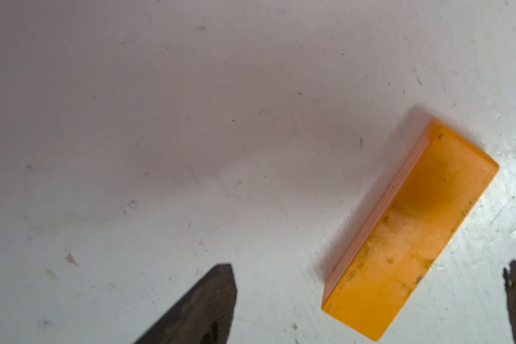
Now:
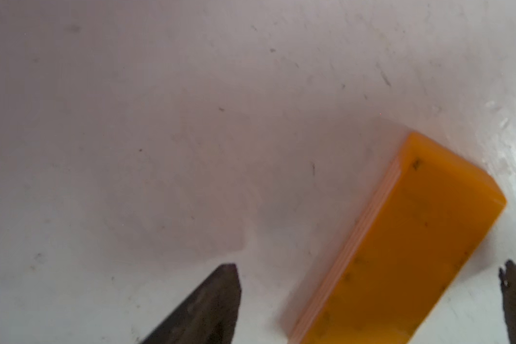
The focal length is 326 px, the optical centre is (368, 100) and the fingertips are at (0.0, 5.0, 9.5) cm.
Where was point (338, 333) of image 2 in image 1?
[373, 265]
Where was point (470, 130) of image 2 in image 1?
[474, 120]
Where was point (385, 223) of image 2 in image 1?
[415, 179]
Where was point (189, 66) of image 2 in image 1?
[281, 61]
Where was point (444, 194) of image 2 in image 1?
[456, 159]
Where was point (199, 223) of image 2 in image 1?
[268, 179]
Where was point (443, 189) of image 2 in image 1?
[456, 156]
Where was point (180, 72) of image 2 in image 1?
[273, 65]
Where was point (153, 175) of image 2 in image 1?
[239, 140]
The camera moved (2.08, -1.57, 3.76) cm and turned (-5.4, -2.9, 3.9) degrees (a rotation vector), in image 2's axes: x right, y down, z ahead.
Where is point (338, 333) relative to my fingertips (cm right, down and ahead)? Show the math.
In image 1: (373, 265)
Lens distortion: small
With the camera's turn undone = (373, 265) rotated by (5.4, 2.9, -3.9) degrees = (399, 227)
Parallax in y = 227 - 333 = -106 px
Pixels from centre = 227 - 100 = 127 px
Depth = (focal length × move down - pixels from centre × move ahead) / parallax = (326 × (-1.57) - 127 × 3.76) / (-106) = (-511.82 - 477.52) / (-106) = -989.34 / (-106) = 9.3 cm
Right of the camera ≈ -0.9 cm
Down from the camera ≈ 6.3 cm
From the fingertips = (right, down, depth) - fingertips = (-0.9, 6.3, 9.3) - (0.0, 5.0, 9.5) = (-0.9, 1.3, -0.2) cm
Between the fingers? yes
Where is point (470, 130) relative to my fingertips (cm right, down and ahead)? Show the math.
In image 1: (474, 120)
Lens distortion: small
With the camera's turn undone = (474, 120) rotated by (5.4, 2.9, -3.9) degrees = (493, 81)
Parallax in y = 81 - 130 = -49 px
Pixels from centre = 81 - 100 = -19 px
Depth = (focal length × move down - pixels from centre × move ahead) / parallax = (326 × (-1.57) - (-19) × 3.76) / (-49) = (-511.82 - (-71.44)) / (-49) = -440.38 / (-49) = 9.0 cm
Right of the camera = (x - centre x) × depth / focal length = (470 - 368) × 9.0 / 326 = 2.8 cm
Down from the camera = (y - centre y) × depth / focal length = (130 - 100) × 9.0 / 326 = 0.8 cm
From the fingertips = (right, down, depth) - fingertips = (2.8, 0.8, 9.0) - (0.0, 5.0, 9.5) = (2.8, -4.2, -0.5) cm
Between the fingers? no
